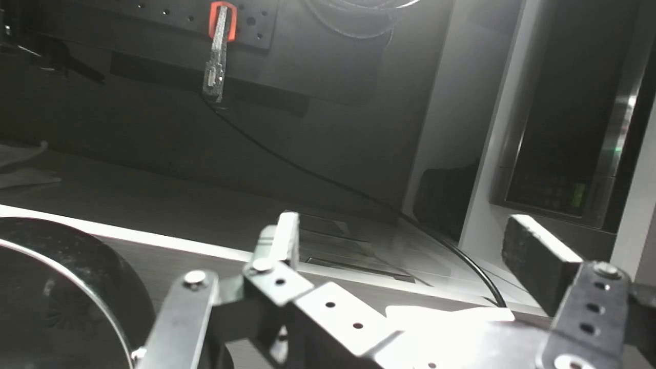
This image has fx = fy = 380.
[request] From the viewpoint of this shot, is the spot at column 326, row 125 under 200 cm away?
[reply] Yep
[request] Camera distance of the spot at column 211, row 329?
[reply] About 9.9 cm
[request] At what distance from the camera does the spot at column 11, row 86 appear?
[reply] About 111.7 cm
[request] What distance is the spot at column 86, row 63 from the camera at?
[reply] About 113.1 cm
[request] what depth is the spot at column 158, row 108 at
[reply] About 115.9 cm
